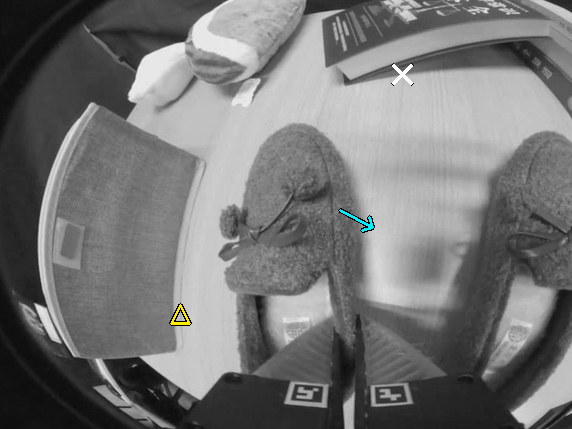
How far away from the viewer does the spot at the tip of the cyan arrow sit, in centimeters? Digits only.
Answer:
17.7
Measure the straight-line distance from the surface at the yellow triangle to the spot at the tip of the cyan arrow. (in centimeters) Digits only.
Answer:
25.4
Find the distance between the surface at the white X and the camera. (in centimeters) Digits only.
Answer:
20.8
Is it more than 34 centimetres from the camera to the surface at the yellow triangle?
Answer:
No.
